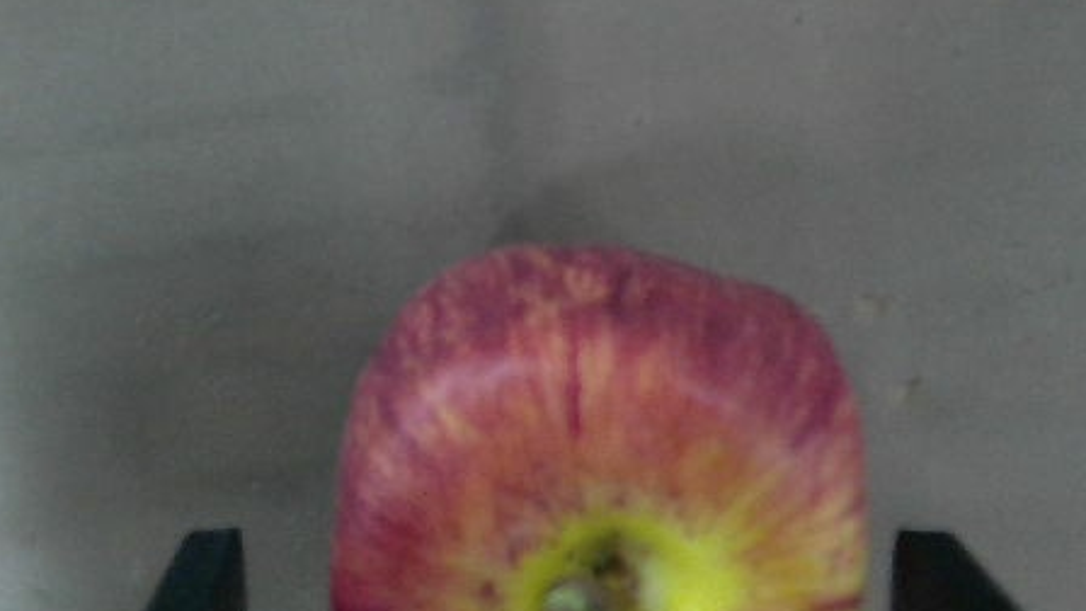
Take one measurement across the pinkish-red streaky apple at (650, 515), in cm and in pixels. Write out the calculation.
Real size: about 5.4 cm
Opposite edges: (338, 515), (864, 515)
Apparent size = 864 - 338 = 526 px
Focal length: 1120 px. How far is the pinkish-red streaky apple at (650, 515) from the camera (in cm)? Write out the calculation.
Distance = focal length * real size / apparent size = 1120 * 5.4 / 526 = 11.5 cm
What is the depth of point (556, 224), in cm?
17.1
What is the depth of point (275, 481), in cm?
17.9
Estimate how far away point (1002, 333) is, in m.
0.17
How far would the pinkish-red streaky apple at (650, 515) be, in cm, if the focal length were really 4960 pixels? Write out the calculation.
Distance = focal length * real size / apparent size = 4960 * 5.4 / 526 = 50.9 cm
